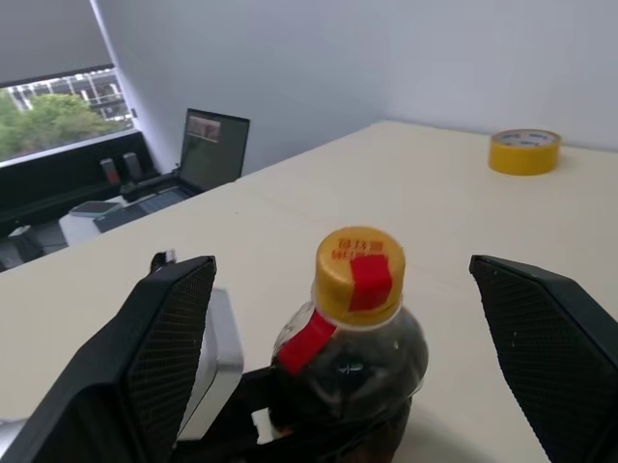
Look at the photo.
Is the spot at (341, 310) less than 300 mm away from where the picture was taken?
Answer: Yes.
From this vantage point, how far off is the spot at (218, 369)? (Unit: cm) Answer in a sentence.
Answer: The distance between the lens and the spot at (218, 369) is 11.9 cm.
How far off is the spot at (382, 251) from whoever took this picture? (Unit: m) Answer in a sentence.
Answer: The distance from the camera to the spot at (382, 251) is 0.127 m.
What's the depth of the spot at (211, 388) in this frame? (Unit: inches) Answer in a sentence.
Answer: The spot at (211, 388) lies at roughly 4.8 in from the camera.
